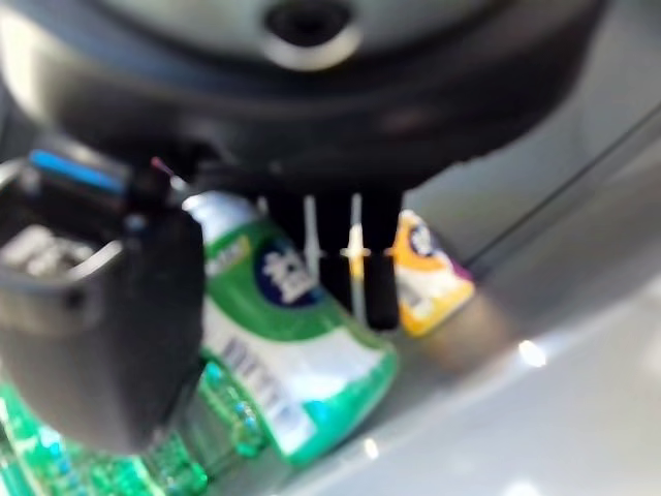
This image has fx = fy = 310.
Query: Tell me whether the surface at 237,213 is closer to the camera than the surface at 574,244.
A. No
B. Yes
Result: B
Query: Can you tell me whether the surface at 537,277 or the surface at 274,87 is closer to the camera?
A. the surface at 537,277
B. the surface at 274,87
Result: B
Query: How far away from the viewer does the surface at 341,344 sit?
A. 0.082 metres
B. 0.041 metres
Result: A
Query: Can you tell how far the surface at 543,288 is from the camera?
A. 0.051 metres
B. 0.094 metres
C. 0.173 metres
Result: B
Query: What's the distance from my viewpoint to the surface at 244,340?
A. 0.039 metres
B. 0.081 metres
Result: B
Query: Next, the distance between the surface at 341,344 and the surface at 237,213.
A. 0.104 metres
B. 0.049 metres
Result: B
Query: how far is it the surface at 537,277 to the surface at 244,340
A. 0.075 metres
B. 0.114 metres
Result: B
